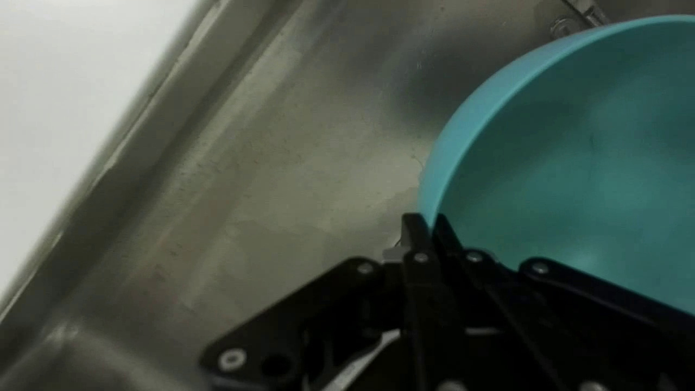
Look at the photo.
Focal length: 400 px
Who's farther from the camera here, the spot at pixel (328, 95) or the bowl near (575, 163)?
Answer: spot at pixel (328, 95)
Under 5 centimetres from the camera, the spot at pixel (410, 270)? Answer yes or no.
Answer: no
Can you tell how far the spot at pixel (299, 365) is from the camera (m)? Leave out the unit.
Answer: 0.086
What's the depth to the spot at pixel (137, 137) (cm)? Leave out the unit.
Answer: 23.5
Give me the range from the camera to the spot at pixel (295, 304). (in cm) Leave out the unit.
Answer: 10.3
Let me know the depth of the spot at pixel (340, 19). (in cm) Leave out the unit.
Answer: 31.4
